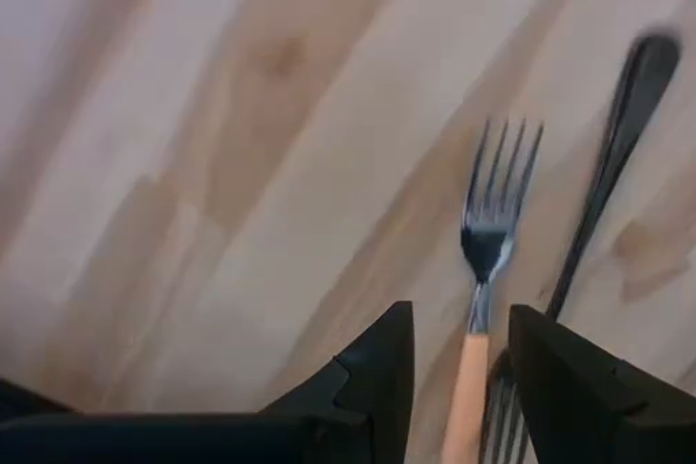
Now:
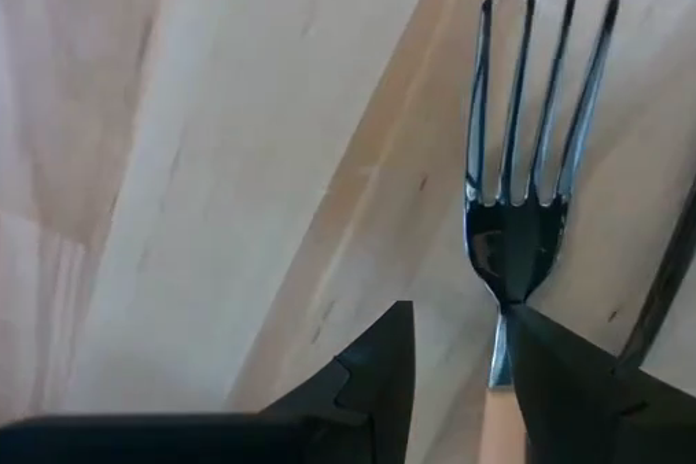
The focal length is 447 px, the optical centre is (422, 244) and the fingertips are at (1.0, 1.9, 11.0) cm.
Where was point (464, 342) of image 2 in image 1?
[454, 307]
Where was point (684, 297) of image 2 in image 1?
[576, 286]
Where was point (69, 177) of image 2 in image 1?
[233, 181]
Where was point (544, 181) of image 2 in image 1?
[506, 209]
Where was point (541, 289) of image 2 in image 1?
[501, 275]
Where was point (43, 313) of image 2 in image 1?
[180, 275]
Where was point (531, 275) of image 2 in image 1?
[496, 266]
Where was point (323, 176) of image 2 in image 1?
[384, 200]
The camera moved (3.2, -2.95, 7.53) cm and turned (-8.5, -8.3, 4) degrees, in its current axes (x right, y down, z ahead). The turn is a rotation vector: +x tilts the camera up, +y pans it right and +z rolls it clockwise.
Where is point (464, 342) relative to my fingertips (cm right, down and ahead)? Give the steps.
In image 1: (454, 307)
Lens distortion: small
With the camera's turn undone = (454, 307) rotated by (8.5, 8.3, -4) degrees = (522, 236)
Shift in y = 236 - 342 = -106 px
Pixels from centre = 236 - 244 = -8 px
Depth = (focal length * move down - pixels from centre * move ahead) / shift = (447 * (-2.95) - (-8) * 7.53) / (-106) = (-1318.65 - (-60.24)) / (-106) = -1258.41 / (-106) = 11.9 cm
Right of the camera = (x - centre x) * depth / focal length = (464 - 422) * 11.9 / 447 = 1.1 cm
Down from the camera = (y - centre y) * depth / focal length = (342 - 244) * 11.9 / 447 = 2.6 cm
From the fingertips = (right, down, depth) - fingertips = (1.1, 2.6, 11.9) - (1.0, 1.9, 11.0) = (0.1, 0.7, 0.9) cm
Is that point where the fingertips would close? maybe
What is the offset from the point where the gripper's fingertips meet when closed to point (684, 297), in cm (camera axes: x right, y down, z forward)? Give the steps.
In image 1: (576, 286)
Lens distortion: small
With the camera's turn undone = (576, 286) rotated by (8.5, 8.3, -4) degrees = (653, 206)
Shift in y = 206 - 297 = -91 px
Pixels from centre = 206 - 244 = -38 px
Depth = (focal length * move down - pixels from centre * move ahead) / shift = (447 * (-2.95) - (-38) * 7.53) / (-91) = (-1318.65 - (-286.14)) / (-91) = -1032.51 / (-91) = 11.3 cm
Right of the camera = (x - centre x) * depth / focal length = (684 - 422) * 11.3 / 447 = 6.6 cm
Down from the camera = (y - centre y) * depth / focal length = (297 - 244) * 11.3 / 447 = 1.3 cm
From the fingertips = (right, down, depth) - fingertips = (6.6, 1.3, 11.3) - (1.0, 1.9, 11.0) = (5.6, -0.6, 0.3) cm
Is that point where the fingertips would close? no
